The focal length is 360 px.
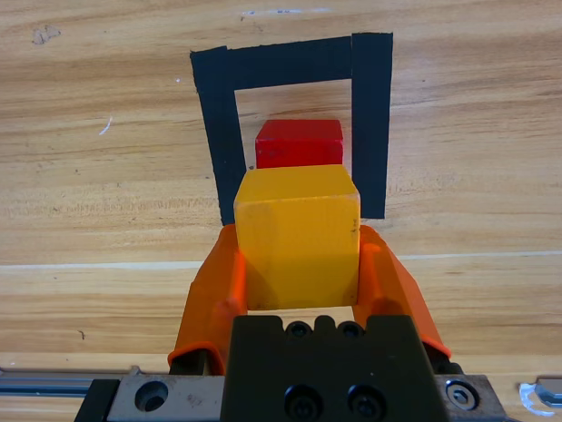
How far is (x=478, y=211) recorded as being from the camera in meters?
0.21

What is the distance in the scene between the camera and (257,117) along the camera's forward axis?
0.20 metres

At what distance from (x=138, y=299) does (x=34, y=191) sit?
0.337 feet

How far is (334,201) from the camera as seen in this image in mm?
111

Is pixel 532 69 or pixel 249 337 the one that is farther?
pixel 532 69

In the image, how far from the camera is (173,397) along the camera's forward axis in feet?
0.25

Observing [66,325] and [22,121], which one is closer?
[22,121]

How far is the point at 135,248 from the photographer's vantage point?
246 millimetres

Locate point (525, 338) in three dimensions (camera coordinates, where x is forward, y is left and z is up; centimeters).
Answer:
(25.0, -17.6, -9.1)

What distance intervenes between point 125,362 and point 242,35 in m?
0.28

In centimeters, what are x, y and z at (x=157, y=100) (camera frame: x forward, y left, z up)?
(19.9, 6.9, 6.2)

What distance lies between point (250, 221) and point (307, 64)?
4.19 inches

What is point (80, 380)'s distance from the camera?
1.003ft

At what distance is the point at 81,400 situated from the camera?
33.3cm

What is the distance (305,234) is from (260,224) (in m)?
0.01

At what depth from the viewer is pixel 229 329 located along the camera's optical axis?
9.6 centimetres

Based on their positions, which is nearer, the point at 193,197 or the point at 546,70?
the point at 546,70

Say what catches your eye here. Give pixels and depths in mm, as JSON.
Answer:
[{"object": "yellow cube", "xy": [298, 230], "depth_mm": 115}, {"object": "red cube", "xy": [300, 142], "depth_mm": 159}]
